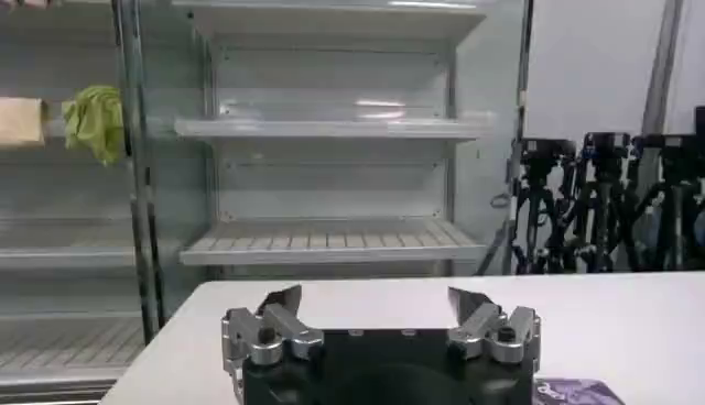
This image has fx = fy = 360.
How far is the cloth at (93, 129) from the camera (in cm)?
93.3
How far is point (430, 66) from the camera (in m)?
1.379
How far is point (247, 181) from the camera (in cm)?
137.1
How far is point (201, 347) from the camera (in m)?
0.477
